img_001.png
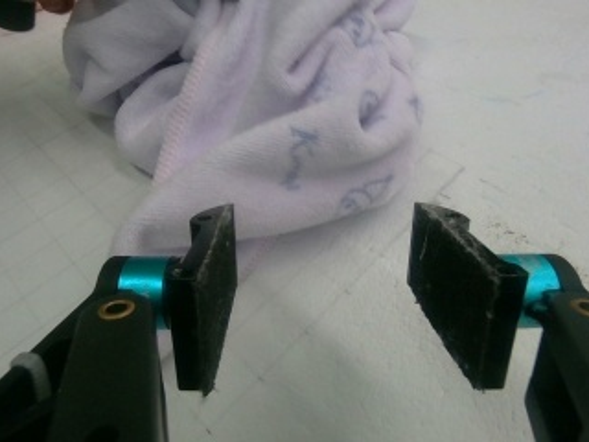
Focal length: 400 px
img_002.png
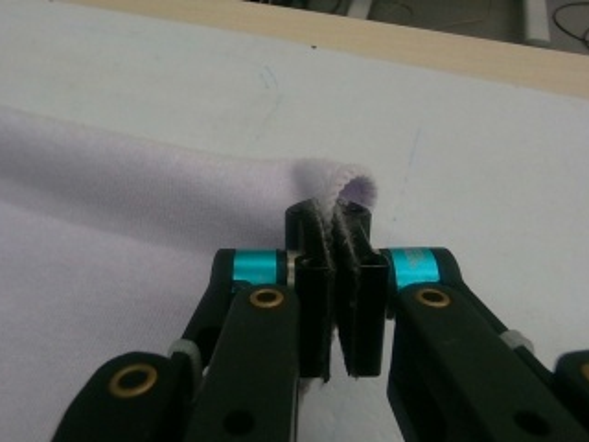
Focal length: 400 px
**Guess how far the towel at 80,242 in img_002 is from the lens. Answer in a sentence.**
It's 158 mm away.

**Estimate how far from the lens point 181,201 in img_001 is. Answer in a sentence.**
It's about 141 mm away.

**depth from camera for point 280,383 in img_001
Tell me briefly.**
139 mm from the camera.

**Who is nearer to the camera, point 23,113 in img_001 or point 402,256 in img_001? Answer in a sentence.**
Point 402,256 in img_001 is closer.

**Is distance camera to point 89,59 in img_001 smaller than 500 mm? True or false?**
true

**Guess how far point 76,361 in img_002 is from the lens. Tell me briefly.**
Roughly 130 mm from the viewpoint.

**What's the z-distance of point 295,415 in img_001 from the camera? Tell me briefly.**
133 mm.

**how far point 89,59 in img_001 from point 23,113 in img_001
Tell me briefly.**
About 89 mm.

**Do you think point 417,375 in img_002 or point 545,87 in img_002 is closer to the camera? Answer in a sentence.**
Point 417,375 in img_002 is closer.

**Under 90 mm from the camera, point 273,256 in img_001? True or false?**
false

